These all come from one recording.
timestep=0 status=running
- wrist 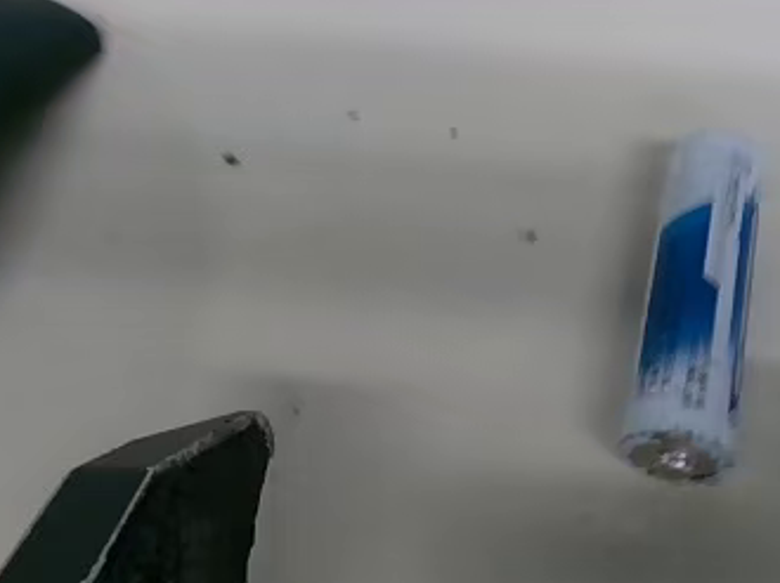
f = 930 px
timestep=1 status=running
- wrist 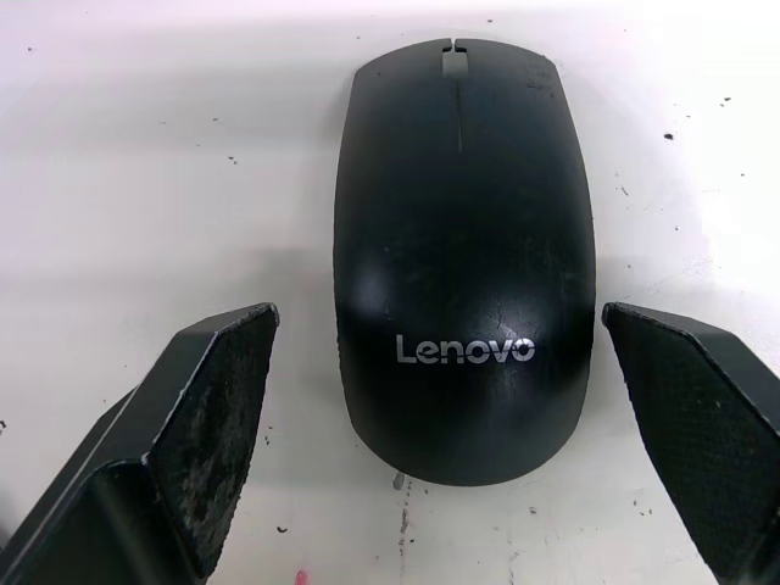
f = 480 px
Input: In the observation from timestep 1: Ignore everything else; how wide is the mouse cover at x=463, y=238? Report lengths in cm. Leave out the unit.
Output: 5.4
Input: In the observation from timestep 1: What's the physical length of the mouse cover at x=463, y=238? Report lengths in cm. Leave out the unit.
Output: 10.6
